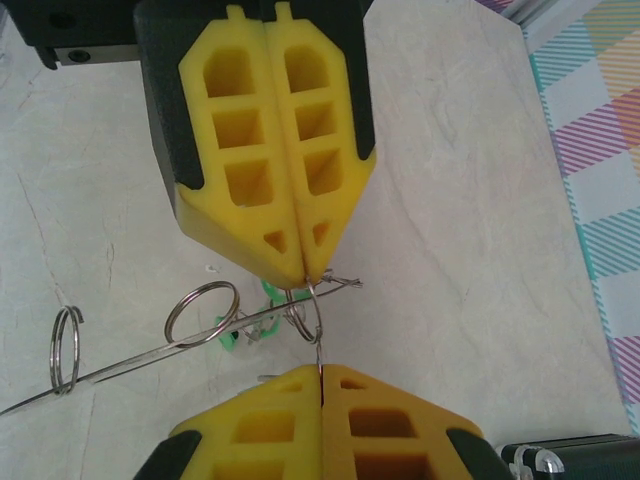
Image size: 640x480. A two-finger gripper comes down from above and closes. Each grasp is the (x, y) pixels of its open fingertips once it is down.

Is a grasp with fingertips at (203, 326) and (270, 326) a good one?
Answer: Yes

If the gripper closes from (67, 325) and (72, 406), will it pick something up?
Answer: No

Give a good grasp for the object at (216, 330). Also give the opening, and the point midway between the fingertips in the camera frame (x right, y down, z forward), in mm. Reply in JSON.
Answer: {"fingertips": [[172, 356], [272, 304]], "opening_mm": 76, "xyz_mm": [-60, 59, 266]}

